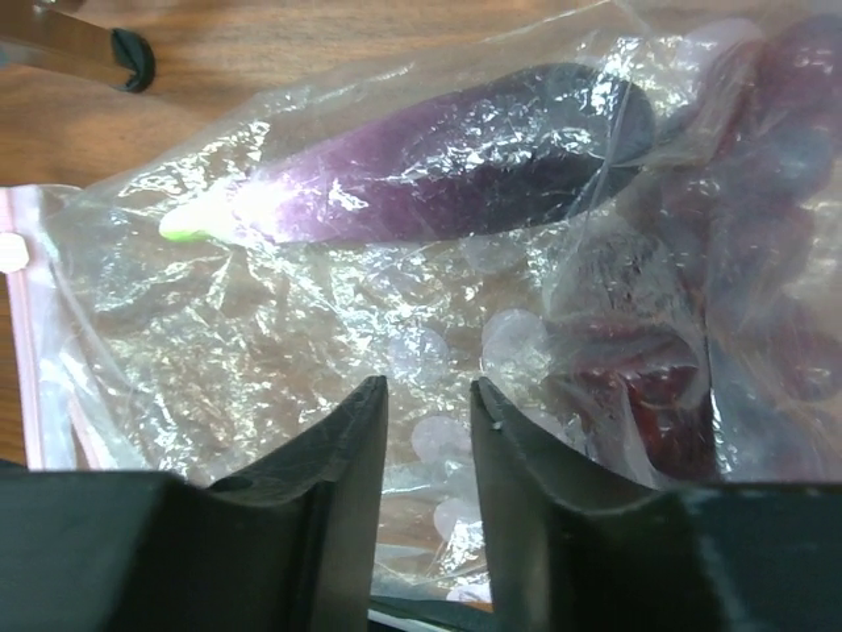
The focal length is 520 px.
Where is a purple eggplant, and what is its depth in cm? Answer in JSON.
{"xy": [528, 148], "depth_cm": 14.1}
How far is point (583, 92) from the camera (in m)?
0.134
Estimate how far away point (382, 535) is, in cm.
24.0
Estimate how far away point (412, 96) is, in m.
0.189
